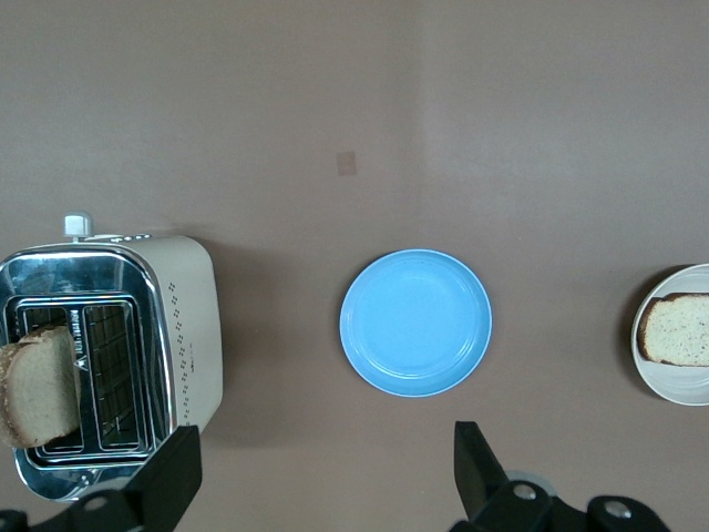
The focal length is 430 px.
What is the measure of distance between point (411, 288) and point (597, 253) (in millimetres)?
257

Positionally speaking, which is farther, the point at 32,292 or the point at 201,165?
the point at 201,165

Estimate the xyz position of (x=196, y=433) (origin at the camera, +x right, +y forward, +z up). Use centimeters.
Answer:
(-5.6, 14.9, -5.7)

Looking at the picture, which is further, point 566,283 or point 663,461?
point 663,461

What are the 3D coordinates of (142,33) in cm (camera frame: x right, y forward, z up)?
(-26.4, 51.9, 29.0)

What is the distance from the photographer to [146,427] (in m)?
0.406

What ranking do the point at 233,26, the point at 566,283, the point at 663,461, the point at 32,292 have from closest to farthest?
the point at 32,292
the point at 233,26
the point at 566,283
the point at 663,461

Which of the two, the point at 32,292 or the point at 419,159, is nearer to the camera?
the point at 32,292

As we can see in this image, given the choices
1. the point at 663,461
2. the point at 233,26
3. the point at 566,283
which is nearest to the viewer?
the point at 233,26

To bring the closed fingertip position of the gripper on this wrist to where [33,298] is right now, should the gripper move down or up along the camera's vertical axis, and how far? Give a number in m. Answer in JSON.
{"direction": "up", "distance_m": 0.037}

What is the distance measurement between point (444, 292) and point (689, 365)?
0.350 metres

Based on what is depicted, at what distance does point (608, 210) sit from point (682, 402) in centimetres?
28.3

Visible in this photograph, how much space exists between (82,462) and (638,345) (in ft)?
2.205

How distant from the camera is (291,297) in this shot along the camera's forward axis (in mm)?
571

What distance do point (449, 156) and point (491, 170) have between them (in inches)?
2.28

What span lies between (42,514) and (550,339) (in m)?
0.755

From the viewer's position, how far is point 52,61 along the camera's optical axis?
52.1cm

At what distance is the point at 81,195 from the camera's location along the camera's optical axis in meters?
0.544

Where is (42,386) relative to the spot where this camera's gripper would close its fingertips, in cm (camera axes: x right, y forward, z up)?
(-26.9, 21.2, -4.0)

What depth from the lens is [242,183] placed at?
54.9cm

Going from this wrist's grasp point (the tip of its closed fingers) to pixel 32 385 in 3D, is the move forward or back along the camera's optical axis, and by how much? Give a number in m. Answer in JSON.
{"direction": "forward", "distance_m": 0.203}

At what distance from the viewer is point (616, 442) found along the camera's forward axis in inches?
24.20

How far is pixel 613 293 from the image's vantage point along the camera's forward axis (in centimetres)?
58.3

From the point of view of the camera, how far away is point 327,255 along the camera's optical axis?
1.854ft

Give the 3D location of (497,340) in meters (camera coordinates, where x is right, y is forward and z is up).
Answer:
(0.192, 0.588, -0.096)

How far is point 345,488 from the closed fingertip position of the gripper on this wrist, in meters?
0.513

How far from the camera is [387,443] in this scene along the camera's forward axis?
60.5 cm
